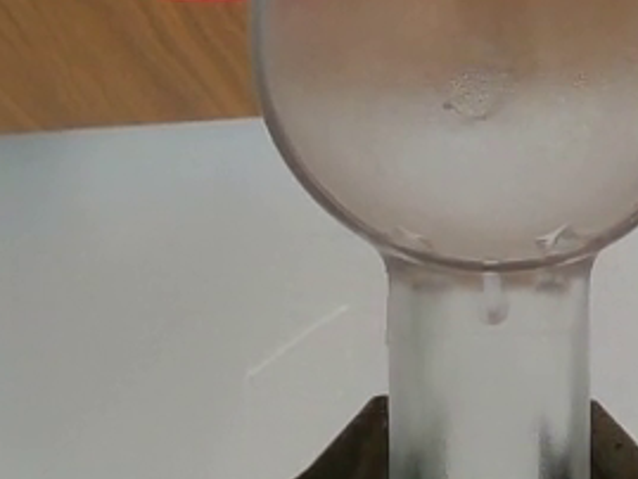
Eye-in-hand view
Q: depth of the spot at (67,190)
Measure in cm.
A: ~49 centimetres.
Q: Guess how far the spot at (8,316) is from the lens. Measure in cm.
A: ~47 centimetres.
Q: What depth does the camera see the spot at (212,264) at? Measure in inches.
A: ~19 inches.
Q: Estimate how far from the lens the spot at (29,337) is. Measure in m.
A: ~0.47 metres.
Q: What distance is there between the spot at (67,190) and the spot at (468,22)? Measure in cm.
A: ~42 centimetres.
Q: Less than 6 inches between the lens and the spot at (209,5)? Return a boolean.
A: False
